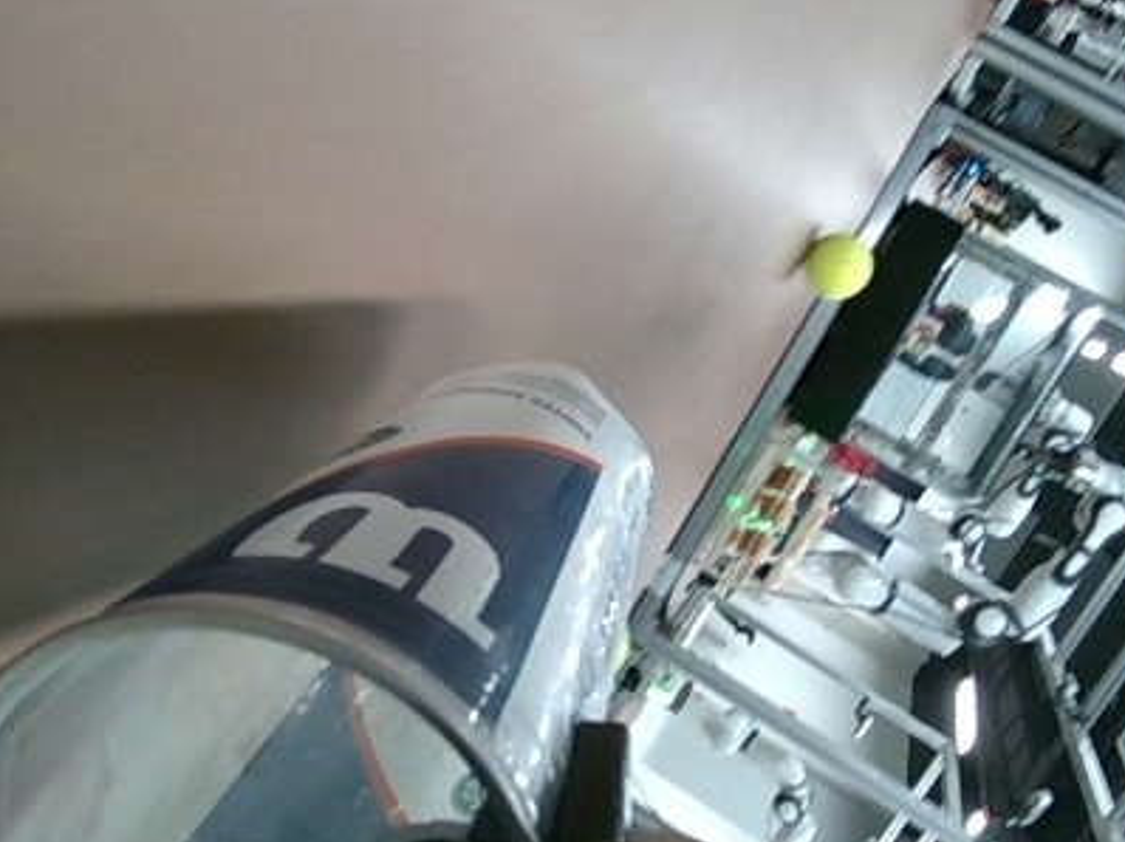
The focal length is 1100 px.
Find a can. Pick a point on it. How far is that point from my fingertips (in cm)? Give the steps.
Where the fingertips would meet: pixel (564, 824), depth ≈ 16.4 cm
Can: pixel (383, 654), depth ≈ 12.2 cm
Ahead = object depth - fingertip depth = 12.2 - 16.4 = -4.2 cm
Right of the fingertips ≈ -1.7 cm
Down from the fingertips ≈ -3.5 cm
Distance = √(ahead² + right² + down²) = √((-4.2)² + (-1.7)² + (-3.5)²) = 5.7 cm
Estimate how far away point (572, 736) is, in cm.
15.1
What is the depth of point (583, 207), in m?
0.403
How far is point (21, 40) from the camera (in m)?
0.148
